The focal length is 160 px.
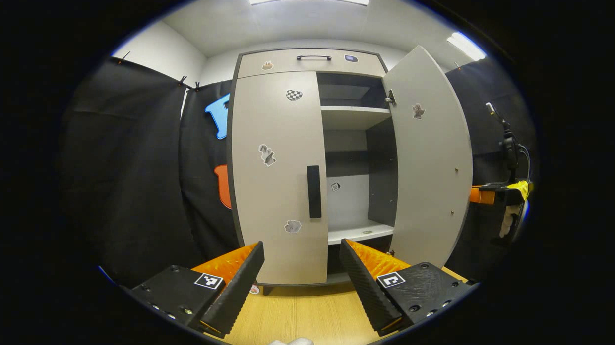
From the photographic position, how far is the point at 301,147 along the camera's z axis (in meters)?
0.40

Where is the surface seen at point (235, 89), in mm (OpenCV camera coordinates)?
(-214, -286, 385)

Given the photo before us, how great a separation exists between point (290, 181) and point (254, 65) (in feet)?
1.50

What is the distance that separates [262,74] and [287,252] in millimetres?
629

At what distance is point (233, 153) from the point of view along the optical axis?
386mm

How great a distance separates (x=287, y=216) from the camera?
0.40m

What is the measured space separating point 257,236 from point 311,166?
27.0 centimetres

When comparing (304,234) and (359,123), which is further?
(359,123)

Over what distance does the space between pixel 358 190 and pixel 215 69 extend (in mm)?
1656

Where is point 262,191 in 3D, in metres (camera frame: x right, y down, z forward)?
(-0.117, 0.057, 0.395)

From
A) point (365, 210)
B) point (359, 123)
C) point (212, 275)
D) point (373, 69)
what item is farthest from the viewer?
point (365, 210)

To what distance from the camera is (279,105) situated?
1.309 feet

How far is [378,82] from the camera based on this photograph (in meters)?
0.44

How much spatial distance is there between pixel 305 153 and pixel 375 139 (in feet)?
1.16

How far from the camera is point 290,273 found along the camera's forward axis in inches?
16.39

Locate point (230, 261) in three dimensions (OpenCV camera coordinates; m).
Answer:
(-0.057, 0.076, 0.092)

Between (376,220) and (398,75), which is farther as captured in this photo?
(376,220)

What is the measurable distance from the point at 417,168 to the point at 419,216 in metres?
0.14

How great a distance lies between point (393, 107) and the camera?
0.40m

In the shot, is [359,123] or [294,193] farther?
[359,123]

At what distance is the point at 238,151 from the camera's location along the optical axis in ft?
1.27

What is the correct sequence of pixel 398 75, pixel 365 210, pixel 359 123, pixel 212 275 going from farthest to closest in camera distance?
pixel 365 210, pixel 359 123, pixel 398 75, pixel 212 275

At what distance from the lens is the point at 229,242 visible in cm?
86.9
